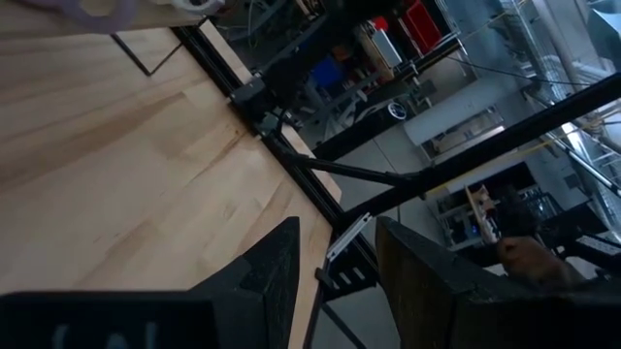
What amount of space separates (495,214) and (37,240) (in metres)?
5.58

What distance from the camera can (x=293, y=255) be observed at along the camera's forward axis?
0.09 meters

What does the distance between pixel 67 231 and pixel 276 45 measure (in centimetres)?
342.1

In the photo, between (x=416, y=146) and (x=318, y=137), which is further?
(x=416, y=146)

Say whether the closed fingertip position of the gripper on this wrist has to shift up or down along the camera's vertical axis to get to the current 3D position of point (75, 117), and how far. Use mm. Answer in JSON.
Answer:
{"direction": "up", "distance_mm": 98}

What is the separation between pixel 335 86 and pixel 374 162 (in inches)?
55.92

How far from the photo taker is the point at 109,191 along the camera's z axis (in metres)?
0.40

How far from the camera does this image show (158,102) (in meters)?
0.54

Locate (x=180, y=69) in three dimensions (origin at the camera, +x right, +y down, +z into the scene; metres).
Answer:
(-0.267, -0.220, 0.634)

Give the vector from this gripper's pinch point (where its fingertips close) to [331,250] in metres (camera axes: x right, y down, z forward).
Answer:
(0.035, 0.157, 0.650)

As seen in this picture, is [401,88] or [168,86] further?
[401,88]

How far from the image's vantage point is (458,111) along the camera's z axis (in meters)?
5.43

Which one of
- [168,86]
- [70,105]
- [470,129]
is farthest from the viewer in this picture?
[470,129]

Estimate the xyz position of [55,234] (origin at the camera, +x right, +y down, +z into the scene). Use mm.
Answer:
(-274, 60, 332)

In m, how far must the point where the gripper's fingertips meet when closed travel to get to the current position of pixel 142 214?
0.40

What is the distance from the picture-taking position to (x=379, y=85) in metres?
3.01

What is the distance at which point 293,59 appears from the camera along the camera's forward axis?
0.65 metres

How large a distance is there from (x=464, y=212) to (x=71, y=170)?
5.62m

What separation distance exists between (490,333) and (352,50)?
3.10 meters

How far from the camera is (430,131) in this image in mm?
5667

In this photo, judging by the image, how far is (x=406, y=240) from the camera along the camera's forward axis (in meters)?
0.08

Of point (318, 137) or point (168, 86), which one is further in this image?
point (318, 137)

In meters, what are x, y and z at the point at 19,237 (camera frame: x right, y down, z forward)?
(-0.289, 0.060, 0.307)

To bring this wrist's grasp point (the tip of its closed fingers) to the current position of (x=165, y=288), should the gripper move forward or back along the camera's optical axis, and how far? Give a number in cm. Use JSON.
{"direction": "forward", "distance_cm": 29.1}

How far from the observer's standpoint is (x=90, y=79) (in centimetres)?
45.5

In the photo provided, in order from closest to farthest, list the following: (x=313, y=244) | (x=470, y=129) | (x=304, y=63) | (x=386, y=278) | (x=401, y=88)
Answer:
(x=386, y=278) → (x=304, y=63) → (x=313, y=244) → (x=401, y=88) → (x=470, y=129)

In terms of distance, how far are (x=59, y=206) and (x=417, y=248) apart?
0.41m
